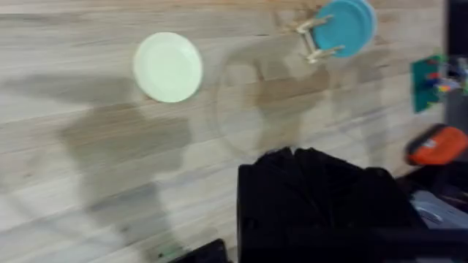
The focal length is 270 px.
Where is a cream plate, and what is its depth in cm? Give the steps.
Location: (167, 66)
Edge pixels: (132, 67), (202, 67)
Apparent size = 202 - 132 = 70 px
True size: about 11.7 cm
Depth = focal length * true size / apparent size = 270 * 11.7 / 70 = 45.1 cm
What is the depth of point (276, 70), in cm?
56.0
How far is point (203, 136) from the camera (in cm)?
49.2
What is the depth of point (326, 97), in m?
0.64
